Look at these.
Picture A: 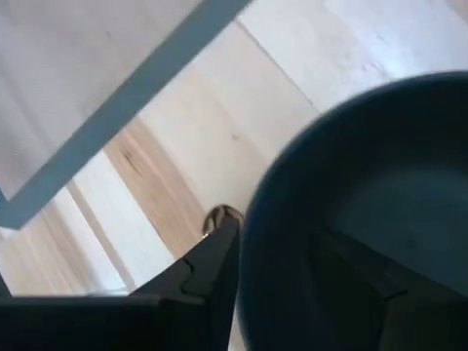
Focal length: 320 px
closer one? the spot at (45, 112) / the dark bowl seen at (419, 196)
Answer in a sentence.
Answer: Between the spot at (45, 112) and the dark bowl seen at (419, 196), the one more in the foreground is the dark bowl seen at (419, 196).
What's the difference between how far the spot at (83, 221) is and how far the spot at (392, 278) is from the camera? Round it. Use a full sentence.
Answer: The depth of the spot at (83, 221) minus the depth of the spot at (392, 278) comes out to 18 centimetres.
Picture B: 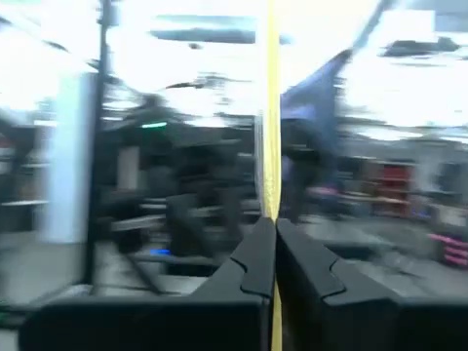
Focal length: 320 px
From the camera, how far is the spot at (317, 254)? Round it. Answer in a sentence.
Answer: The z-distance from the camera to the spot at (317, 254) is 8 centimetres.
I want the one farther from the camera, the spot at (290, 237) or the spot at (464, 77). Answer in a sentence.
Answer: From the camera's viewpoint, the farther of the spot at (290, 237) and the spot at (464, 77) is the spot at (464, 77).
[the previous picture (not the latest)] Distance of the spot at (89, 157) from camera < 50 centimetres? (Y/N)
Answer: Y
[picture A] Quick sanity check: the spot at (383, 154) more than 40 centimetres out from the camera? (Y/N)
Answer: N
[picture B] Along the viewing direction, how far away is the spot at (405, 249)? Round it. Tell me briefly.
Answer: The scene depth at the spot at (405, 249) is 411 centimetres.
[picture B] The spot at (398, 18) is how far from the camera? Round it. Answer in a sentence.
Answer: The image puts the spot at (398, 18) at a depth of 375 centimetres.
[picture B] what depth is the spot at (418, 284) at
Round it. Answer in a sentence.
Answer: From the lens, the spot at (418, 284) is about 346 centimetres away.
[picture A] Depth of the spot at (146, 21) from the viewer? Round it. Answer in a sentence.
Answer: The estimated depth of the spot at (146, 21) from the camera is 23 centimetres.
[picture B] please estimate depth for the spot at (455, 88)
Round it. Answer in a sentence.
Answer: The camera is separated from the spot at (455, 88) by 396 centimetres.
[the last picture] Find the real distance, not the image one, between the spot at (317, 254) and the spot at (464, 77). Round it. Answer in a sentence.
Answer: The estimated distance from the spot at (464, 77) to the spot at (317, 254) is 503 centimetres.
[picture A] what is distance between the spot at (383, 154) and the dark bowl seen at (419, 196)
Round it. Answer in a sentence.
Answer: The distance from the spot at (383, 154) to the dark bowl seen at (419, 196) is 3 centimetres.
